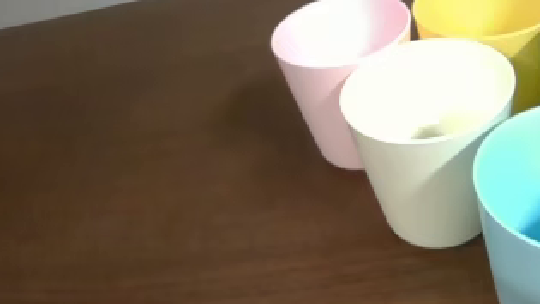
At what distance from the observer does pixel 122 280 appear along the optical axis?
1.076ft

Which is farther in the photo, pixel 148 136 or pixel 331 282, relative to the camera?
pixel 148 136

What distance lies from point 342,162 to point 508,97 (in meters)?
0.13

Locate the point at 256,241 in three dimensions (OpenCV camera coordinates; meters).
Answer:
(-0.007, 0.051, 0.319)

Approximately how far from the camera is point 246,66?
18.71 inches

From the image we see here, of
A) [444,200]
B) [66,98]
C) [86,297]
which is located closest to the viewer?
[444,200]

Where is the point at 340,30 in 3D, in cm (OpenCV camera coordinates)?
(4.3, -7.3, 33.7)

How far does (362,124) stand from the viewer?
0.27 meters

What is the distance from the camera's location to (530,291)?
0.619ft

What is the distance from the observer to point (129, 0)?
0.66 metres

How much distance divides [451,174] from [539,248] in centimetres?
6.9

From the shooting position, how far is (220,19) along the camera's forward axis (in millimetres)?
557

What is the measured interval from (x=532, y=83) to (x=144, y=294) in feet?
0.78

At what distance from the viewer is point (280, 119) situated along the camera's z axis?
40.3cm

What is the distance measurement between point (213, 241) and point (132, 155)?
124 millimetres

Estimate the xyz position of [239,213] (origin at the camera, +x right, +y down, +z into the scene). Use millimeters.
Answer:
(-18, 38, 342)

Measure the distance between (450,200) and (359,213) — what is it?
75 millimetres

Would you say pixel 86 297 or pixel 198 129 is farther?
pixel 198 129

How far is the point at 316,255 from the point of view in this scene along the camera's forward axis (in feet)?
0.98

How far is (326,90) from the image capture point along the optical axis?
294 mm

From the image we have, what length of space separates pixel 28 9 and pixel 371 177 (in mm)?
568

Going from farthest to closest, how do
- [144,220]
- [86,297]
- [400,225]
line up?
1. [144,220]
2. [86,297]
3. [400,225]

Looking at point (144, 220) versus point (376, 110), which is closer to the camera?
point (376, 110)
